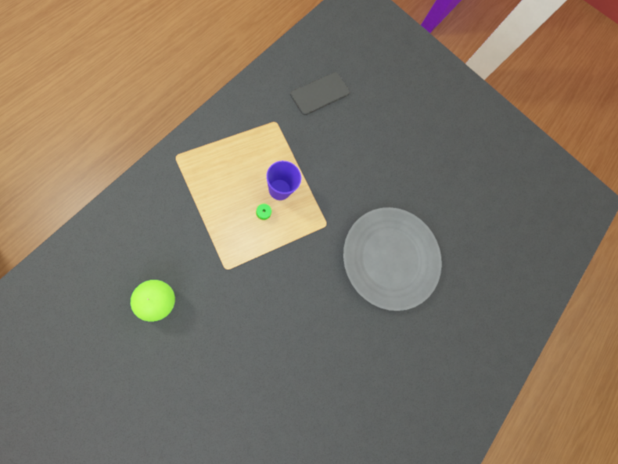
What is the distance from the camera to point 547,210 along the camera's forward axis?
3.330 ft

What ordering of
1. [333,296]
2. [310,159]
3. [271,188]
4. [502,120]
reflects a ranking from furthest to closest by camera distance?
[502,120], [310,159], [333,296], [271,188]

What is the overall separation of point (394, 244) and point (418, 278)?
101 millimetres

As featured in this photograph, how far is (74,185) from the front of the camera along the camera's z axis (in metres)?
1.538

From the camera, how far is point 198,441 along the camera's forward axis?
2.384 ft

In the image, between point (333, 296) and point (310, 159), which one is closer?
point (333, 296)

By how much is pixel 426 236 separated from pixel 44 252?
2.791ft

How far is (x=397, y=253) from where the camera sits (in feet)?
2.939

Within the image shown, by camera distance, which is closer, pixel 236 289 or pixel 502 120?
pixel 236 289

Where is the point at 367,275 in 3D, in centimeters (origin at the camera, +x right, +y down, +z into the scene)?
(13.9, 10.2, 86.7)

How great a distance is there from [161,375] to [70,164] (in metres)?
1.224

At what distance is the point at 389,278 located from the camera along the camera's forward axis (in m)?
0.877

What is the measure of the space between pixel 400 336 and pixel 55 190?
1490mm

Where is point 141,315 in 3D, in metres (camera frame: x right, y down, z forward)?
(-0.323, 0.161, 0.705)

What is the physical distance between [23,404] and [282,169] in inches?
26.87

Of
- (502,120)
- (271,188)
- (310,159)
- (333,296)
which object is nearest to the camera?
(271,188)

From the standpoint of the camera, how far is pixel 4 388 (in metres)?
0.687

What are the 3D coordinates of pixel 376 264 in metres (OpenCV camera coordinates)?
(0.163, 0.079, 0.879)

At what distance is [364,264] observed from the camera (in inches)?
34.40

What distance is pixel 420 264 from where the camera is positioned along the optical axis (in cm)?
89.9

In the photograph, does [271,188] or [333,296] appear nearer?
[271,188]

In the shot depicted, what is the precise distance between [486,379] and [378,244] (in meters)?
0.409

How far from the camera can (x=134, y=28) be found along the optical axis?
5.758 ft
